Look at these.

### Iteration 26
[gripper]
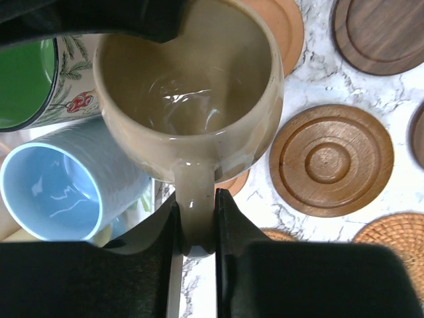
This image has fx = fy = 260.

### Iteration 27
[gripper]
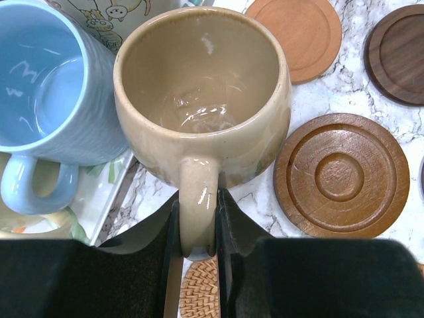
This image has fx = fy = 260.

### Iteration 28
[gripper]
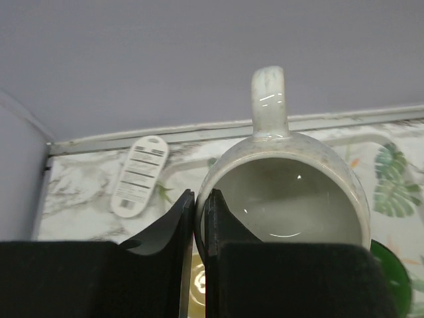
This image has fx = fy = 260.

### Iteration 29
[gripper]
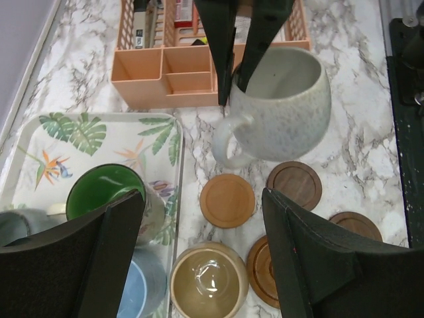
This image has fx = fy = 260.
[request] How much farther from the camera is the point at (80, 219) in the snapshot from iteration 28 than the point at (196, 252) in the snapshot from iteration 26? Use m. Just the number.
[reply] 0.369
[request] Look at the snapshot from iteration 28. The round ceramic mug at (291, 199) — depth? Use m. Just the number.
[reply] 0.162
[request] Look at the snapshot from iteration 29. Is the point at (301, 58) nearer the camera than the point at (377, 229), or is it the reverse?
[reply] point at (301, 58)
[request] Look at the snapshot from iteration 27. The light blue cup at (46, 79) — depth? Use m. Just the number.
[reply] 0.227
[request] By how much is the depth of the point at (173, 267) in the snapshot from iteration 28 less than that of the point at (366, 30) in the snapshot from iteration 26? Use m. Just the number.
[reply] 0.160
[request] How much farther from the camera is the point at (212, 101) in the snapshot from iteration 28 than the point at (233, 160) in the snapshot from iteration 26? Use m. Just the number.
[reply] 0.368
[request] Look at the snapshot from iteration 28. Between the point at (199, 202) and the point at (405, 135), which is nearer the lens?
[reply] point at (199, 202)
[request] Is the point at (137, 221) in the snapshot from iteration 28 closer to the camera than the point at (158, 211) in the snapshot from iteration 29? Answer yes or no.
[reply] No
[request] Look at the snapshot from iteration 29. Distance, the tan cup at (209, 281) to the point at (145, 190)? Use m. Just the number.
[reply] 0.175
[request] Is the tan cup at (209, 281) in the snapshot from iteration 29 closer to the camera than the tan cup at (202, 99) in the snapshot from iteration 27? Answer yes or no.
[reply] No
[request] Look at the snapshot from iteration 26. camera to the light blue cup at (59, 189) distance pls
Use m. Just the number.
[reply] 0.263
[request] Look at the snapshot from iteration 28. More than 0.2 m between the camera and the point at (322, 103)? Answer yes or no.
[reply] Yes
